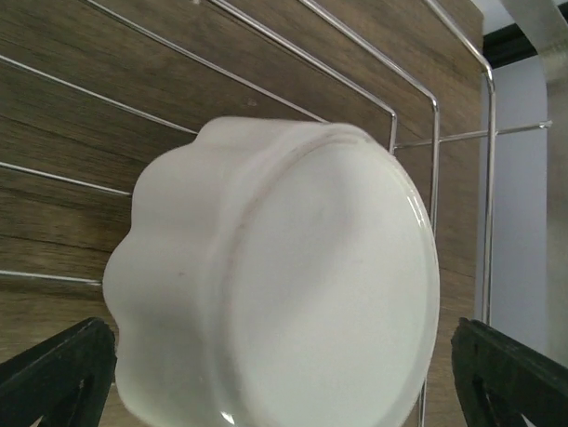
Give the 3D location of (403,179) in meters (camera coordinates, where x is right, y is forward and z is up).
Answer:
(0.048, 0.146, 0.014)

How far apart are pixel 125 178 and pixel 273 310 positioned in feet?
0.286

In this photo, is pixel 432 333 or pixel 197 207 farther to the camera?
pixel 432 333

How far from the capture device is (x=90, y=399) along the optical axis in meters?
0.084

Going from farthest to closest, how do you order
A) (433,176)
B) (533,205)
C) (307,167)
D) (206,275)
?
(533,205) > (433,176) > (307,167) > (206,275)

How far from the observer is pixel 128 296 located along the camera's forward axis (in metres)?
0.100

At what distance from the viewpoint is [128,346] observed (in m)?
0.104

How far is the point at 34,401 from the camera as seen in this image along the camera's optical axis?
65 mm

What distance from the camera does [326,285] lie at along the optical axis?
0.117m

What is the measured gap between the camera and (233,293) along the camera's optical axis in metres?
0.092

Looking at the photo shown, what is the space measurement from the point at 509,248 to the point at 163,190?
37.6 centimetres

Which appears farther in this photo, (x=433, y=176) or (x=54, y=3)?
(x=433, y=176)

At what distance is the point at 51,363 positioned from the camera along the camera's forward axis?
0.228ft

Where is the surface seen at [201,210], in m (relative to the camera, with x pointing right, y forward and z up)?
(-0.022, 0.096, 0.001)

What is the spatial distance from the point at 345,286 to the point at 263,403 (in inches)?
1.76

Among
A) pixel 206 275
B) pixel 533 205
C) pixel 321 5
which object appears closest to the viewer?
pixel 206 275

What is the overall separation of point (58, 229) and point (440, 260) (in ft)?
0.889

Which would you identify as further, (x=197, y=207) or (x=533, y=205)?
(x=533, y=205)

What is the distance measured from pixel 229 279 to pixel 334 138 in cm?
5.8

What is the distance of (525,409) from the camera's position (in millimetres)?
68

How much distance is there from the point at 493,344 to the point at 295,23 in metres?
0.196

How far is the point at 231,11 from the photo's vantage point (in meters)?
0.182

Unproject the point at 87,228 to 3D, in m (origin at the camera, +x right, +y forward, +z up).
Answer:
(-0.075, 0.137, -0.006)
